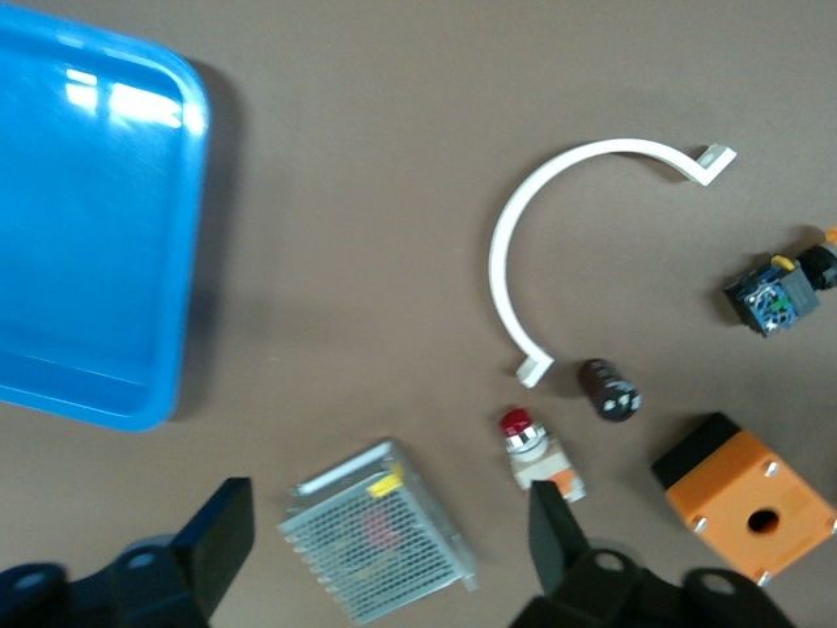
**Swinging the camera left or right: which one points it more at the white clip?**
Right

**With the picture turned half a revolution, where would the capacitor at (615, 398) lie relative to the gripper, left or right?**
Left

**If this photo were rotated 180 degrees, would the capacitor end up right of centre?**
No

